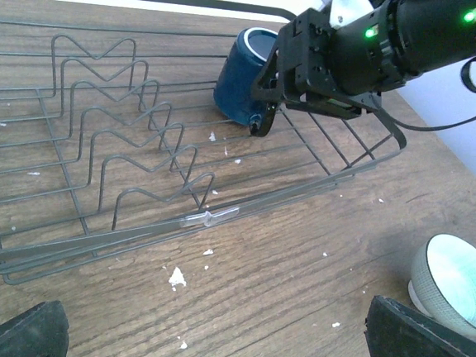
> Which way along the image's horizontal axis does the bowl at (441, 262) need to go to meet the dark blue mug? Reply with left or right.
left
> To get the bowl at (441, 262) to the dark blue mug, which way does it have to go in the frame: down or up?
up
